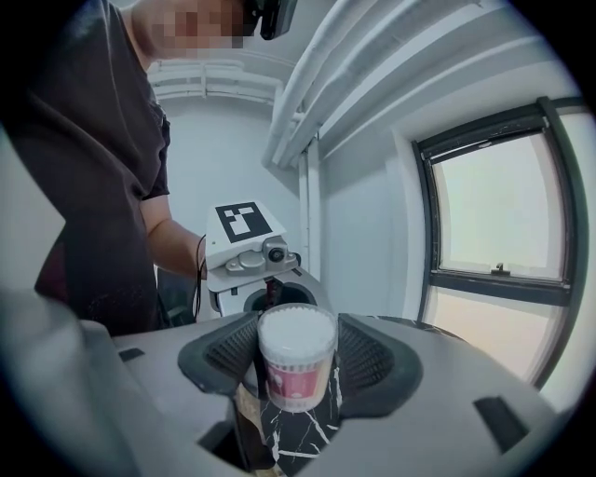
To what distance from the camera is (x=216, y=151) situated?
3.937ft

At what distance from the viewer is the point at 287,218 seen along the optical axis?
147.9 cm

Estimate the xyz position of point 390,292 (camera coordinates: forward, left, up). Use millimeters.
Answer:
(669, -500, -272)

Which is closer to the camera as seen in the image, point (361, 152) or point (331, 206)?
point (361, 152)

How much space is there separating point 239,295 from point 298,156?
4.499 ft

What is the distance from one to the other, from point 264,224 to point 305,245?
1038 millimetres

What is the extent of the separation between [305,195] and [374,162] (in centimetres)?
59.6

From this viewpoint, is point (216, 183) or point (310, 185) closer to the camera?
point (310, 185)

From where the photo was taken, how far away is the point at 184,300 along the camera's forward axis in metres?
0.851

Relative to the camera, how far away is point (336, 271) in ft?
3.647

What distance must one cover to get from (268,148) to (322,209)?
73.5cm

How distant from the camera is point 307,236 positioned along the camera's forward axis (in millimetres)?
1143

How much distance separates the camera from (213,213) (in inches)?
5.19

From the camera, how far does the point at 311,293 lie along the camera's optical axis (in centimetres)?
13.9

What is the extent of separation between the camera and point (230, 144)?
1.249 m

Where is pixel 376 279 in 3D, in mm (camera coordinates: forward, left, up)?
(763, -461, -218)

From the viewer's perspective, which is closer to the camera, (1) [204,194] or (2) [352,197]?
(2) [352,197]
